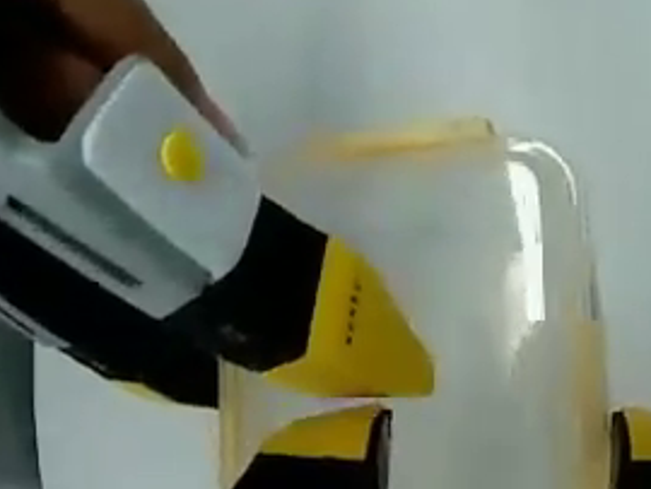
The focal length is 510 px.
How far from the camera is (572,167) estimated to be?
0.644 ft

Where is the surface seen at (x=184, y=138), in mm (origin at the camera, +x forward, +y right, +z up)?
(66, -20, 13)

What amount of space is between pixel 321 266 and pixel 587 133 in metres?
0.17

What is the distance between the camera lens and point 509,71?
0.22 m

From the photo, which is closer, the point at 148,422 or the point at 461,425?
the point at 461,425

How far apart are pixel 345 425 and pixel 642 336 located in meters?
0.14

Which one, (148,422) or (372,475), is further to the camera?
(148,422)

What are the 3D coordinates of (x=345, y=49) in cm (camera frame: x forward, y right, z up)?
(26.4, 0.8, 10.5)

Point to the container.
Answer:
(437, 345)

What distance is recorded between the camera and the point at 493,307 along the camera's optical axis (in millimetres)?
201

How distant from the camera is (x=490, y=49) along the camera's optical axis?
8.87 inches

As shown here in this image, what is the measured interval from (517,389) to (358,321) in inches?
5.18

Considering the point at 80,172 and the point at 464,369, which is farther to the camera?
the point at 464,369

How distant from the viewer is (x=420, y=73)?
239 millimetres

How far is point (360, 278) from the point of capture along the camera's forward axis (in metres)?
0.09

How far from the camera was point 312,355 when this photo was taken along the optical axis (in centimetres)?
8.4

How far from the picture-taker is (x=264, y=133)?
27.5 centimetres

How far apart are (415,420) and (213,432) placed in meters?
0.11
